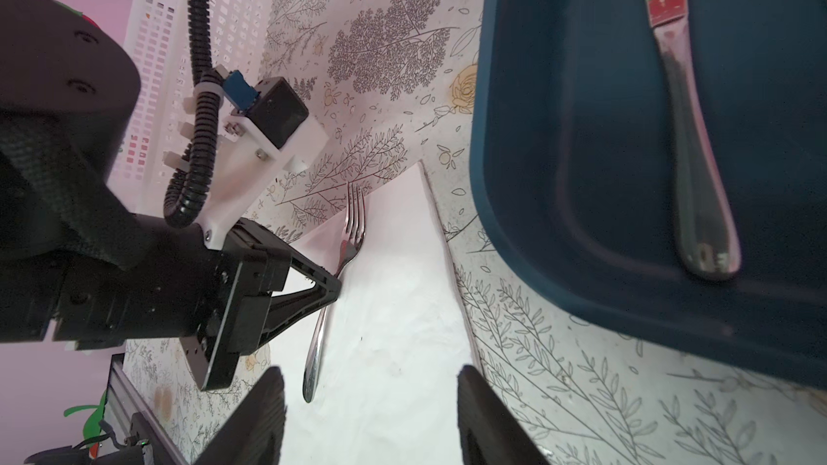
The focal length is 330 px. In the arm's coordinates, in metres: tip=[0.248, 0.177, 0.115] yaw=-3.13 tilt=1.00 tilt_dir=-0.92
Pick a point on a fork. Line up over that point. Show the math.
Fork: pixel (354, 227)
Going straight down, the gripper lands at: (505, 346)
Offset right in the picture ≈ -0.105 m
Offset up in the picture ≈ 0.070 m
Picture right, in the arm's axes = (cos(yaw), sin(yaw)) = (cos(-3.13), sin(-3.13)) = (-1.000, -0.012)
Picture up, in the arm's axes = (-sin(yaw), cos(yaw)) = (0.012, -1.000)
Move = offset right × picture right + offset up × picture up = -0.105 × (-1.000, -0.012) + 0.070 × (0.012, -1.000) = (0.106, -0.069) m
New position = tip + move = (0.248, 0.177) + (0.106, -0.069) = (0.354, 0.108) m
Distance to move = √(0.106² + (-0.069)²) = 0.126 m
Lined up already (within 0.02 m)? 0.126 ≥ 0.02, so no
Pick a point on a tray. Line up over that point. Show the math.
Tray: pixel (570, 145)
Going straight down, the gripper lands at: (505, 346)
Offset right in the picture ≈ 0.044 m
Offset up in the picture ≈ 0.086 m
Picture right, in the arm's axes = (cos(yaw), sin(yaw)) = (cos(-3.13), sin(-3.13)) = (-1.000, -0.012)
Picture up, in the arm's axes = (-sin(yaw), cos(yaw)) = (0.012, -1.000)
Move = offset right × picture right + offset up × picture up = 0.044 × (-1.000, -0.012) + 0.086 × (0.012, -1.000) = (-0.043, -0.087) m
New position = tip + move = (0.248, 0.177) + (-0.043, -0.087) = (0.205, 0.090) m
Distance to move = √((-0.043)² + (-0.087)²) = 0.097 m
Lined up already (within 0.02 m)? 0.097 ≥ 0.02, so no
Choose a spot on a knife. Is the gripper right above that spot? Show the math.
Knife: pixel (704, 225)
Going straight down, the gripper lands at: (505, 346)
Offset right in the picture ≈ 0.082 m
Offset up in the picture ≈ 0.046 m
Picture right, in the arm's axes = (cos(yaw), sin(yaw)) = (cos(-3.13), sin(-3.13)) = (-1.000, -0.012)
Picture up, in the arm's axes = (-sin(yaw), cos(yaw)) = (0.012, -1.000)
Move = offset right × picture right + offset up × picture up = 0.082 × (-1.000, -0.012) + 0.046 × (0.012, -1.000) = (-0.081, -0.047) m
New position = tip + move = (0.248, 0.177) + (-0.081, -0.047) = (0.167, 0.130) m
Distance to move = √((-0.081)² + (-0.047)²) = 0.094 m
Lined up (within 0.02 m)? 0.094 ≥ 0.02, so no
